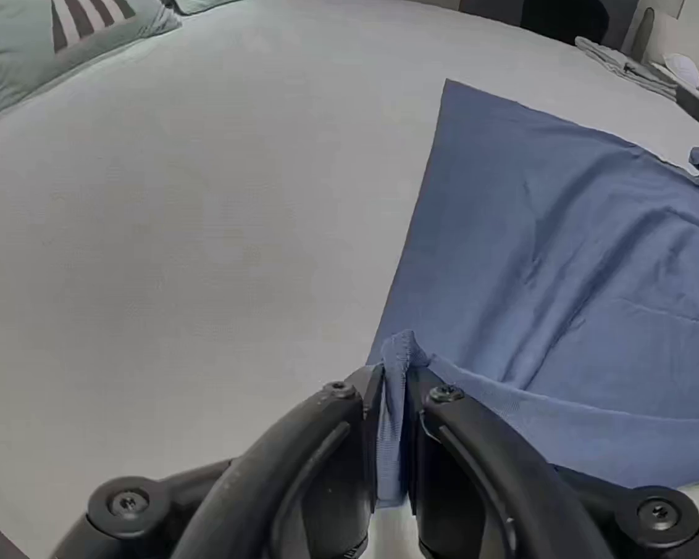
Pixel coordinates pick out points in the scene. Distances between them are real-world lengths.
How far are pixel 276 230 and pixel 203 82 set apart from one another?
0.924 ft

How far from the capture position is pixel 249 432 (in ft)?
0.489

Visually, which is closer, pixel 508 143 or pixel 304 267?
pixel 304 267

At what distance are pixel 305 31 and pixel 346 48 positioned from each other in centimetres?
13.5

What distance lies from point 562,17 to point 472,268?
2.020 metres

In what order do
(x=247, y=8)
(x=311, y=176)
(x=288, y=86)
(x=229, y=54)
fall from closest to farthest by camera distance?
(x=311, y=176)
(x=288, y=86)
(x=229, y=54)
(x=247, y=8)

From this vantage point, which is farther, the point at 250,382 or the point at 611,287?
the point at 611,287

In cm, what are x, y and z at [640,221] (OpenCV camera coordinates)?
(25.7, -4.2, 23.6)

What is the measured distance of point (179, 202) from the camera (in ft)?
0.763

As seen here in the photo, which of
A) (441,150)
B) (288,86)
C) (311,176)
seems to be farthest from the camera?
(288,86)

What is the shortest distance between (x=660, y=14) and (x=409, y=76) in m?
3.017

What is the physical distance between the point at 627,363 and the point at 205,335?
0.236 metres

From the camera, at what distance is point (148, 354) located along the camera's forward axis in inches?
6.54

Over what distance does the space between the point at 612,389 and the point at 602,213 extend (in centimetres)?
16.5

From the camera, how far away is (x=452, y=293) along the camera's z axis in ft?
0.655

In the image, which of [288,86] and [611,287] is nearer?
[611,287]

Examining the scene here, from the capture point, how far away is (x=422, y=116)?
0.336 meters

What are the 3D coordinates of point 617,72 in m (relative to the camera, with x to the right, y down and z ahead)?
(0.806, -0.611, 0.716)

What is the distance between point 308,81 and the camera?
0.373 m

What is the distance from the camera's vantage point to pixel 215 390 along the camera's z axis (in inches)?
6.28

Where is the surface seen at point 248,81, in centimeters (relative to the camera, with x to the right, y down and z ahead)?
(-13.0, -23.1, 36.8)

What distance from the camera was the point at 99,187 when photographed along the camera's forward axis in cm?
23.6

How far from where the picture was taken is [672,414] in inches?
5.35
